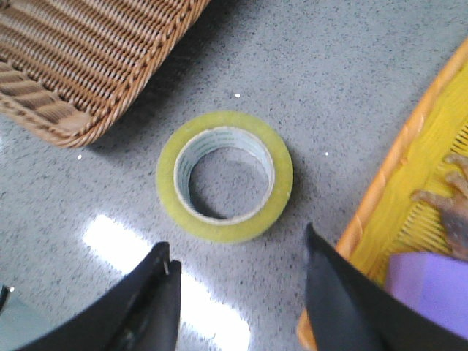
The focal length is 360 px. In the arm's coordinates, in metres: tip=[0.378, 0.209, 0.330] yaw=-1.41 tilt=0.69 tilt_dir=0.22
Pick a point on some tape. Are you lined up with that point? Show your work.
Tape: pixel (213, 131)
Going straight down, the gripper lands at: (253, 280)
Offset right in the image ≈ -0.027 m
Offset up in the image ≈ 0.119 m
Image right, in the arm's axes = (cos(yaw), sin(yaw)) = (cos(-1.41), sin(-1.41)) = (0.160, -0.987)
Image up, in the arm's axes = (-sin(yaw), cos(yaw)) = (0.987, 0.160)
Move = offset right × image right + offset up × image up = -0.027 × (0.160, -0.987) + 0.119 × (0.987, 0.160) = (0.113, 0.046) m
Goal = tip + move = (0.378, 0.209) + (0.113, 0.046) = (0.491, 0.255) m
Length of the move = √(0.113² + 0.046²) = 0.122 m
Lined up (within 0.02 m)? 0.122 ≥ 0.02, so no
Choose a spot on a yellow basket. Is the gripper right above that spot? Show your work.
Yellow basket: pixel (434, 131)
Going straight down, the gripper lands at: (253, 280)
Offset right in the image ≈ 0.151 m
Offset up in the image ≈ 0.111 m
Image right, in the arm's axes = (cos(yaw), sin(yaw)) = (cos(-1.41), sin(-1.41)) = (0.160, -0.987)
Image up, in the arm's axes = (-sin(yaw), cos(yaw)) = (0.987, 0.160)
Move = offset right × image right + offset up × image up = 0.151 × (0.160, -0.987) + 0.111 × (0.987, 0.160) = (0.134, -0.131) m
Goal = tip + move = (0.378, 0.209) + (0.134, -0.131) = (0.512, 0.078) m
Length of the move = √(0.134² + (-0.131)²) = 0.187 m
Lined up (within 0.02 m)? 0.187 ≥ 0.02, so no
